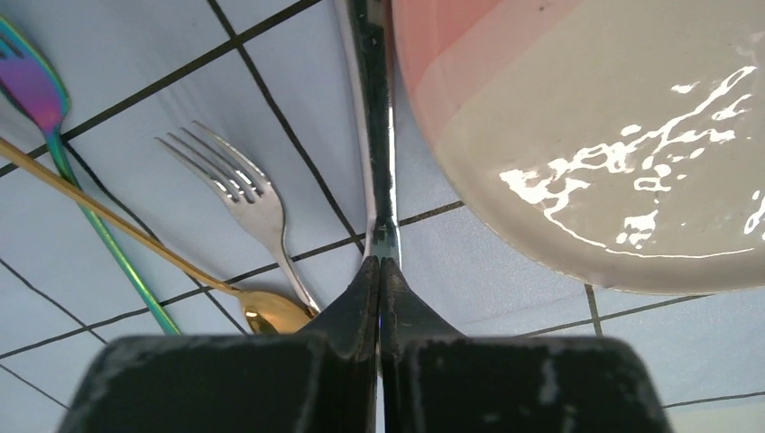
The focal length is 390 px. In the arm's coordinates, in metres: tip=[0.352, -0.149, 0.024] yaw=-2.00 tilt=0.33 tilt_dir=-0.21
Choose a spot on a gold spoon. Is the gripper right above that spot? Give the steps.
Gold spoon: pixel (274, 315)
Spot straight below the gripper: (382, 250)
Error right in the picture ~ -0.049 m
Error up in the picture ~ -0.035 m
Picture right, in the arm's axes = (cos(yaw), sin(yaw)) = (cos(-2.00), sin(-2.00)) = (-0.416, -0.909)
Picture up, in the arm's axes = (-sin(yaw), cos(yaw)) = (0.909, -0.416)
Move = error right * picture right + error up * picture up = -0.049 * (-0.416, -0.909) + (-0.035) * (0.909, -0.416) = (-0.011, 0.059) m
Goal = tip + move = (0.352, -0.149) + (-0.011, 0.059) = (0.341, -0.090) m
Distance to move = sqrt((-0.011)**2 + 0.059**2) = 0.060 m
Lined up (within 0.02 m)? 0.060 >= 0.02, so no
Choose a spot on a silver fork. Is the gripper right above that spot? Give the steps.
Silver fork: pixel (229, 173)
Spot straight below the gripper: (382, 250)
Error right in the picture ~ -0.058 m
Error up in the picture ~ 0.032 m
Picture right, in the arm's axes = (cos(yaw), sin(yaw)) = (cos(-2.00), sin(-2.00)) = (-0.416, -0.909)
Picture up, in the arm's axes = (-sin(yaw), cos(yaw)) = (0.909, -0.416)
Move = error right * picture right + error up * picture up = -0.058 * (-0.416, -0.909) + 0.032 * (0.909, -0.416) = (0.053, 0.039) m
Goal = tip + move = (0.352, -0.149) + (0.053, 0.039) = (0.405, -0.110) m
Distance to move = sqrt(0.053**2 + 0.039**2) = 0.066 m
Lined up (within 0.02 m)? 0.066 >= 0.02, so no
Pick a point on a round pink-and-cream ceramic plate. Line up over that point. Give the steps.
Round pink-and-cream ceramic plate: pixel (588, 99)
Spot straight below the gripper: (382, 250)
Error right in the picture ~ 0.062 m
Error up in the picture ~ 0.064 m
Picture right, in the arm's axes = (cos(yaw), sin(yaw)) = (cos(-2.00), sin(-2.00)) = (-0.416, -0.909)
Picture up, in the arm's axes = (-sin(yaw), cos(yaw)) = (0.909, -0.416)
Move = error right * picture right + error up * picture up = 0.062 * (-0.416, -0.909) + 0.064 * (0.909, -0.416) = (0.032, -0.083) m
Goal = tip + move = (0.352, -0.149) + (0.032, -0.083) = (0.384, -0.232) m
Distance to move = sqrt(0.032**2 + (-0.083)**2) = 0.089 m
Lined up before the move (within 0.02 m)? 0.089 >= 0.02, so no
